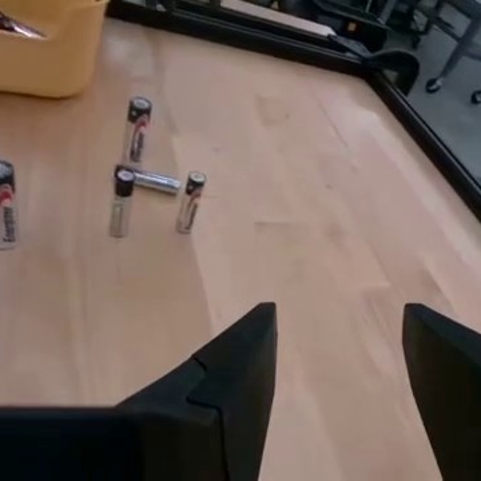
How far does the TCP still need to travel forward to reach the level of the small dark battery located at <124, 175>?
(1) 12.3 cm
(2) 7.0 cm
(1) 12.3 cm

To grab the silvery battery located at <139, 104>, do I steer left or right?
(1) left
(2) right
(1) left

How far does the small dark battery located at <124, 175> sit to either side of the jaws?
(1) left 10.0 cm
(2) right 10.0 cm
(1) left 10.0 cm

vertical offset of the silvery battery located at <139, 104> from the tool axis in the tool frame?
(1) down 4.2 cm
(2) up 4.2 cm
(2) up 4.2 cm

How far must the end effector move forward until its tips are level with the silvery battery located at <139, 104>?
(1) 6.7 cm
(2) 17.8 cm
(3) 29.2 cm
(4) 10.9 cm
(2) 17.8 cm

